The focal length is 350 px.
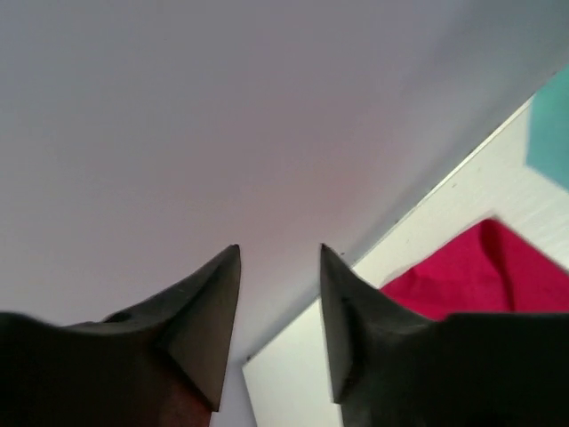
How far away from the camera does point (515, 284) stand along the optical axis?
22.8cm

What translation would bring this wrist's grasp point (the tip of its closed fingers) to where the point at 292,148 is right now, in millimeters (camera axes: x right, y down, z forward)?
(5, -53, 39)

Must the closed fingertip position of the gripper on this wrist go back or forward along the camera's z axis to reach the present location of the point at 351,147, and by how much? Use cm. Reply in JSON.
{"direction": "forward", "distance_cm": 5.3}

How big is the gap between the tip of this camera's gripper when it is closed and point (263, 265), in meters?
0.177

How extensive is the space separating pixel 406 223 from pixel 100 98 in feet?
0.848

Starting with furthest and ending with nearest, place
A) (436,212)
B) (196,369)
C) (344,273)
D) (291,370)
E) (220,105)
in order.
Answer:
(291,370) > (436,212) > (220,105) > (344,273) > (196,369)

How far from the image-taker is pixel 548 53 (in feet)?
0.601

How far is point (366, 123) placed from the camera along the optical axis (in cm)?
18.7

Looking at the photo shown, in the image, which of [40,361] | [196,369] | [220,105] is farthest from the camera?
[220,105]

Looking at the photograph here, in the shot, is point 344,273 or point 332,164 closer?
point 344,273

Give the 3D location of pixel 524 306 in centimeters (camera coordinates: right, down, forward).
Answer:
(15.1, 6.1, 22.4)

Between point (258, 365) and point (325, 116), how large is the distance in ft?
2.309

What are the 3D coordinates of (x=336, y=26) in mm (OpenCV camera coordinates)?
(17, -71, 133)

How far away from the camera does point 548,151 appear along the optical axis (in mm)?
191

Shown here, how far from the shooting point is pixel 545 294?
21.3 centimetres

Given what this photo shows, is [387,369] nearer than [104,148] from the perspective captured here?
Yes

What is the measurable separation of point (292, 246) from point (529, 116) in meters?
0.194

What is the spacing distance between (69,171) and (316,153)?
124 millimetres

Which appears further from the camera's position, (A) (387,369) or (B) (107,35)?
(B) (107,35)

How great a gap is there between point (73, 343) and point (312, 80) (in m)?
0.139

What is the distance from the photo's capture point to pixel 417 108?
0.189 m

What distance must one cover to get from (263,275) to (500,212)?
0.215m

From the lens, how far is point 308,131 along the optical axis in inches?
7.10

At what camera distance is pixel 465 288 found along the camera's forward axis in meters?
0.261

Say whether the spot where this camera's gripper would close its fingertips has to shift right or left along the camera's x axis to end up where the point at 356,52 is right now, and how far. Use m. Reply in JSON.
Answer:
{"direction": "right", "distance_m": 0.033}

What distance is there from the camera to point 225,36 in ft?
0.410

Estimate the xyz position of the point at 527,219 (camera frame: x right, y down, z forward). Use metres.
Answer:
(0.149, 0.005, 0.218)
